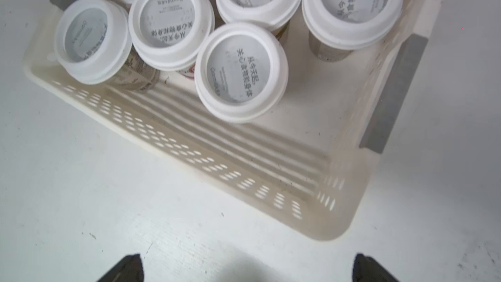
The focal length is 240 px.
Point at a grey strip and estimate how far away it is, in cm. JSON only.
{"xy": [393, 92], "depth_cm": 15.5}
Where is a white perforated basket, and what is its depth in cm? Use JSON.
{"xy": [295, 163], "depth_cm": 23.7}
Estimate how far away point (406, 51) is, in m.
0.158
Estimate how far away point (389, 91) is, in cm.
15.6
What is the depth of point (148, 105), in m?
0.273
